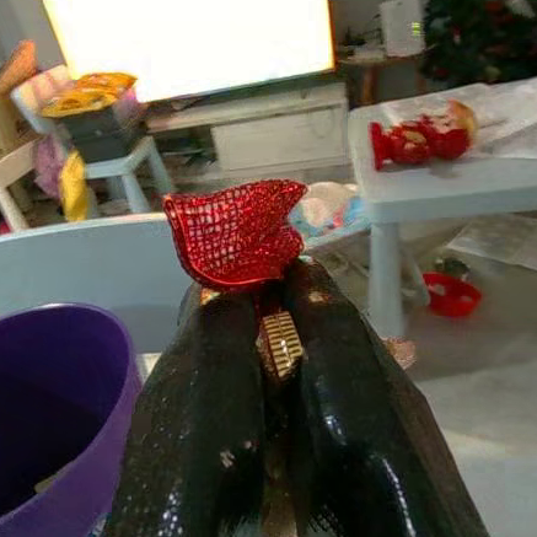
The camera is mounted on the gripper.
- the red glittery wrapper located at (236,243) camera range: 8 centimetres.
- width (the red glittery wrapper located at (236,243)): 2 centimetres.
